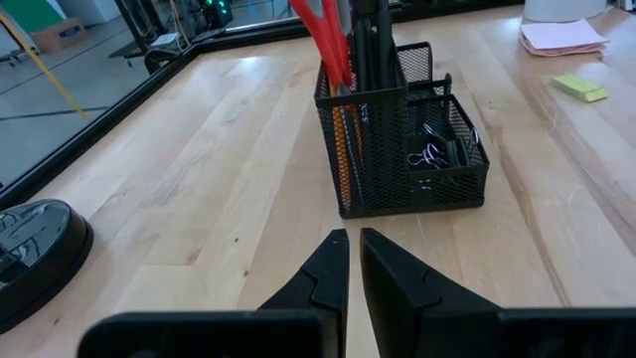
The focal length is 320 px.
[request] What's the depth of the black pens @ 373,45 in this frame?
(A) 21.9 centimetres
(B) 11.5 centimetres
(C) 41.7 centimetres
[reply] (A)
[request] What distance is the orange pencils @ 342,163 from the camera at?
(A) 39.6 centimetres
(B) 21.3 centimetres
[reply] (B)
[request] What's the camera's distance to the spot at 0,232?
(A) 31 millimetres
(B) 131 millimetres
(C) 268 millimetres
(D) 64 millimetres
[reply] (C)
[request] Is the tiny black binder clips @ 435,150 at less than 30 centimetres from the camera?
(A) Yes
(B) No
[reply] (A)
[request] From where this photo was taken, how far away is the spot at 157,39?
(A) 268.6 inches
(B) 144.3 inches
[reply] (B)
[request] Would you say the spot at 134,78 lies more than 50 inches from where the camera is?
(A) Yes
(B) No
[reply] (A)
